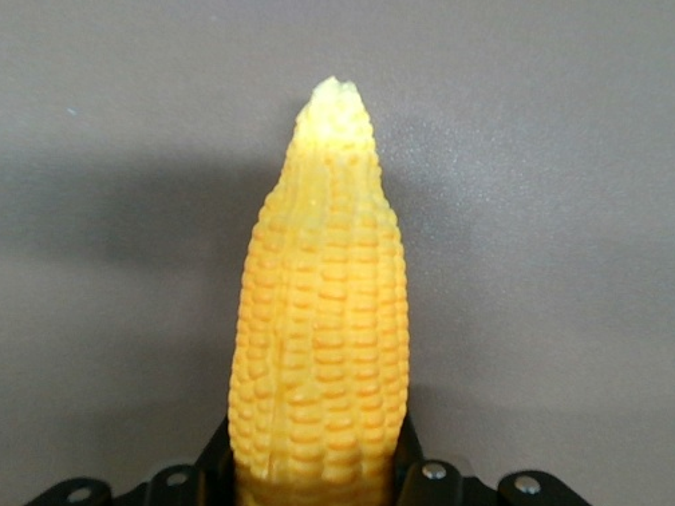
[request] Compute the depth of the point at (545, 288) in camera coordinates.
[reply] 162 mm
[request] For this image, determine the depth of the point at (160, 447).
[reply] 168 mm
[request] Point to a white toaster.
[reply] no white toaster in view
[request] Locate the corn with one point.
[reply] (319, 358)
